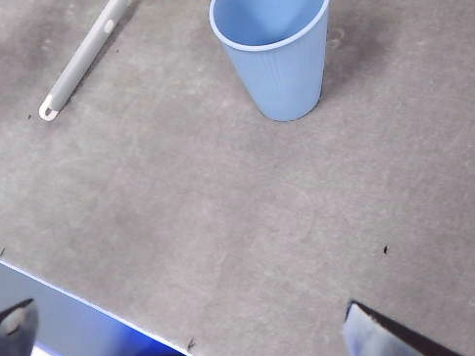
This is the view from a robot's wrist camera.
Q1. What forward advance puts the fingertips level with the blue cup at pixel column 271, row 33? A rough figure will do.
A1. Still 0.28 metres.

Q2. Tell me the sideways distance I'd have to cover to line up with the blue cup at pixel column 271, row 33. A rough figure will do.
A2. I'd say 0.06 metres right.

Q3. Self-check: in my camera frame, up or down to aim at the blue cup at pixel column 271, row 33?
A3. The gripper should go up.

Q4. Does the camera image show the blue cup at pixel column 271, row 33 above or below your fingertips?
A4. The blue cup at pixel column 271, row 33 appears above the fingertips in the camera image.

